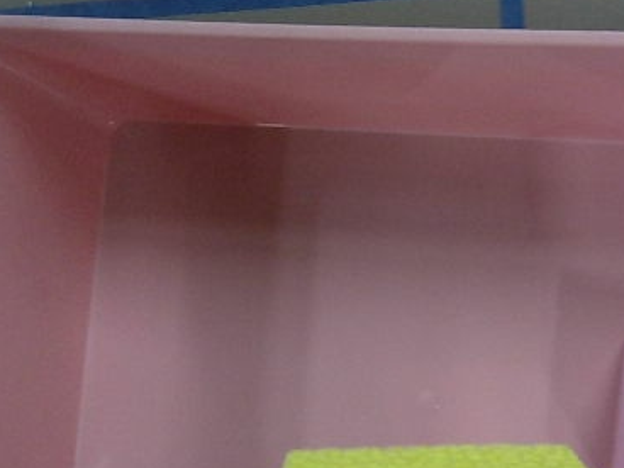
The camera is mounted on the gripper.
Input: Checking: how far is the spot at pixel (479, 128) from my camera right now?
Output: It's about 311 mm away.
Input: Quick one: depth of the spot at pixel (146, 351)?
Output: I'd say 349 mm.
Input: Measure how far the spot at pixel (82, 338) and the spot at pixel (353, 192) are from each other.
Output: Straight line: 136 mm.
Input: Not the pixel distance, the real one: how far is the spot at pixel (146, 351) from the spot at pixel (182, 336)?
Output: About 18 mm, straight-line.
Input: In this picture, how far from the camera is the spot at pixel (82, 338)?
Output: About 354 mm from the camera.
